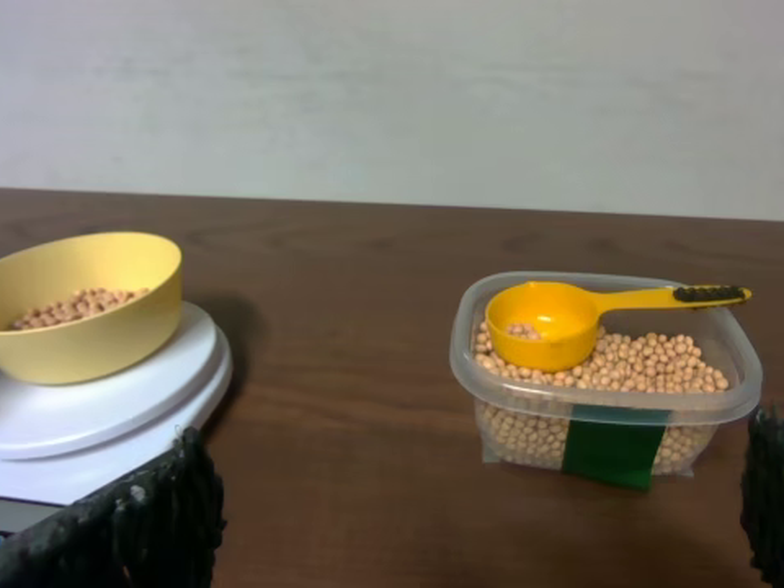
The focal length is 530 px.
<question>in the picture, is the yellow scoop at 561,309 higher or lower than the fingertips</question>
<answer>The yellow scoop at 561,309 is higher in the picture.</answer>
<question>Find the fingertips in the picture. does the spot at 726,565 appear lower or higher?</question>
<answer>The spot at 726,565 is lower in the picture.</answer>
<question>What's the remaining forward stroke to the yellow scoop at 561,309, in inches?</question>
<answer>Roughly 8.6 inches ahead of the tips.</answer>
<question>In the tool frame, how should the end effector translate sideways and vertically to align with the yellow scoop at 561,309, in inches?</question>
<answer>Move the gripper 2.2 inches to the right and 2.9 inches down.</answer>
